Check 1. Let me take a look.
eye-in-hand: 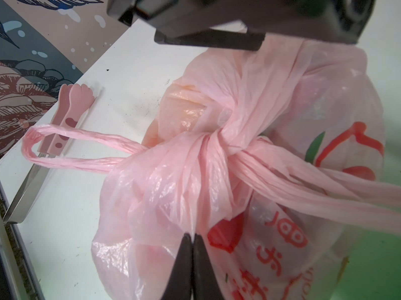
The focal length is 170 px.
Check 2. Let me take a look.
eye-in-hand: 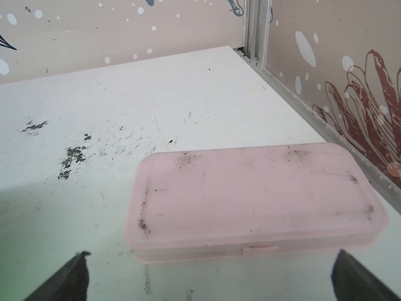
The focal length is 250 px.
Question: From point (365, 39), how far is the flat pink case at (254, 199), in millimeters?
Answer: 223 millimeters

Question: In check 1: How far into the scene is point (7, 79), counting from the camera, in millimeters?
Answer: 314 millimeters

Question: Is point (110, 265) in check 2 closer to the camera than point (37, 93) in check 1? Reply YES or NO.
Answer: YES

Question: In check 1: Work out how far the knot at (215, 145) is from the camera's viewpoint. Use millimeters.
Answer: 109 millimeters

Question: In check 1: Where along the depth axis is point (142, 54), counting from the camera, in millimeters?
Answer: 331 millimeters

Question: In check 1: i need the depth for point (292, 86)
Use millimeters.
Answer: 111 millimeters

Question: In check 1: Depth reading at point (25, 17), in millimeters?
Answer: 291 millimeters

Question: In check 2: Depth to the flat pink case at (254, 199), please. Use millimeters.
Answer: 202 millimeters

